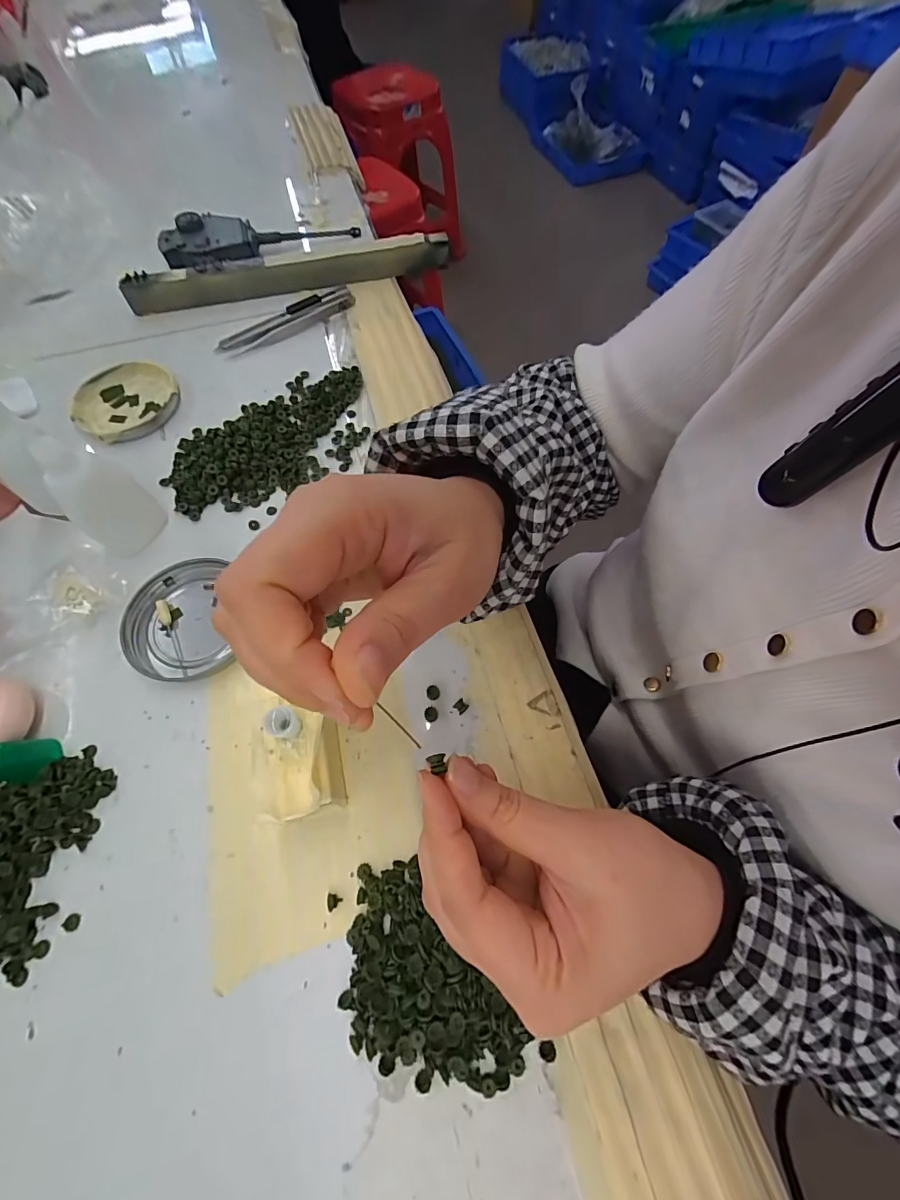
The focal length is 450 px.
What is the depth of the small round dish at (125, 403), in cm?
35.9
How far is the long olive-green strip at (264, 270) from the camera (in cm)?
41.2
